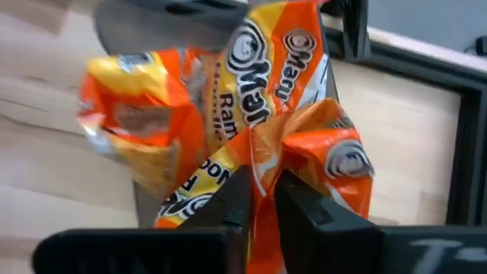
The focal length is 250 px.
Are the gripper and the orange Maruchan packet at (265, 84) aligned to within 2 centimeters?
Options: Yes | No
No
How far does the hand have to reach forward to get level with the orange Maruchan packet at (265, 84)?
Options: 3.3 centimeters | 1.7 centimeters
1.7 centimeters
